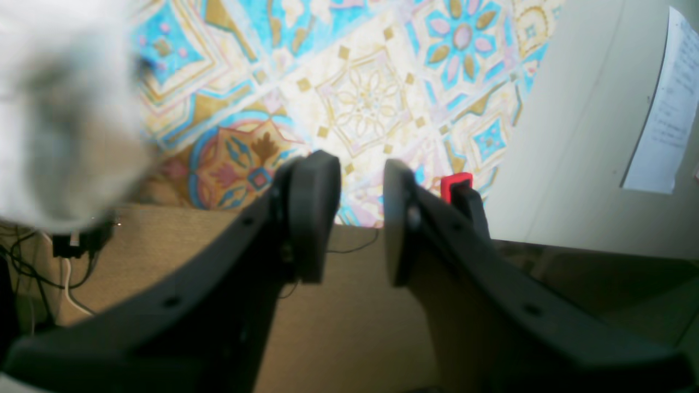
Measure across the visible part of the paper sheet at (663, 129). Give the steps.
Physical size ≈ 19.8 cm
Opposite edges: (647, 191), (691, 28)
Size in the image = √((691 - 647)² + (191 - 28)²) = 169 px
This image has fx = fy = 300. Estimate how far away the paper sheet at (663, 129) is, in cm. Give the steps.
Depth = focal length · physical size / size in the image = 300 · 19.8 / 169 = 35.1 cm
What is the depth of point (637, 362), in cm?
4.0
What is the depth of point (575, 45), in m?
0.266
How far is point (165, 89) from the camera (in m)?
0.167
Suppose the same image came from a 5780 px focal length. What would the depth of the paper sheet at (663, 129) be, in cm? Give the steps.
Depth = focal length · physical size / size in the image = 5780 · 19.8 / 169 = 677.2 cm
